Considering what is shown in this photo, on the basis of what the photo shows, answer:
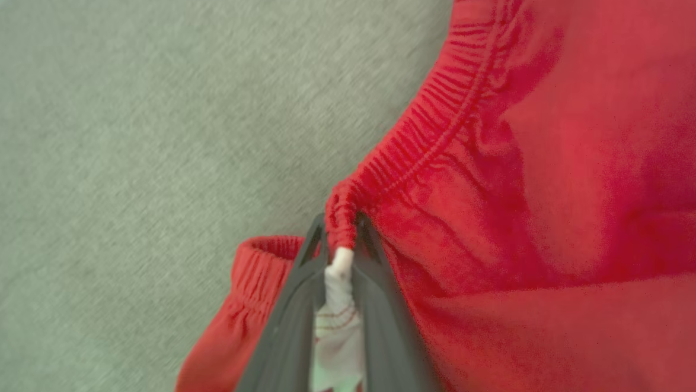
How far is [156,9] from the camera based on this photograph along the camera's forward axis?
13.2 cm

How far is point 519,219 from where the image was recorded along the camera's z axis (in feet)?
0.366

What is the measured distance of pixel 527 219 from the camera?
0.111 meters

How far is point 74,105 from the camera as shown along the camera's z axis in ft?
0.423

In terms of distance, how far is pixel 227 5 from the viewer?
0.423ft

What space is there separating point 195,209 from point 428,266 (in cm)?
9.9

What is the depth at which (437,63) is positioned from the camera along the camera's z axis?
11.9 centimetres

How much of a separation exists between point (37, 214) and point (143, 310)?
7.1cm

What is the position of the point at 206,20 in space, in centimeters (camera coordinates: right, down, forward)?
(-6.4, -7.9, 12.9)

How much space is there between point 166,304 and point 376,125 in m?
0.118

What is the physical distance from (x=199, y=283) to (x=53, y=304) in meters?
0.075

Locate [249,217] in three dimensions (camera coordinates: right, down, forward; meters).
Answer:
(-0.042, 0.009, 0.119)

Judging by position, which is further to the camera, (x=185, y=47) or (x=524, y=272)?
(x=185, y=47)

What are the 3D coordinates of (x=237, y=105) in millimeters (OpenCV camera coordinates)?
(-47, -39, 123)

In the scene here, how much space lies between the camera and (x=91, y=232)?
12.1 cm

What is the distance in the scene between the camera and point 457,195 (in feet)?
0.377

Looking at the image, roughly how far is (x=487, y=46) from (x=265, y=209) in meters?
0.112

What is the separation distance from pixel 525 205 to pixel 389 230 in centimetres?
5.3

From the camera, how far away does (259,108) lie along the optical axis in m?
0.123
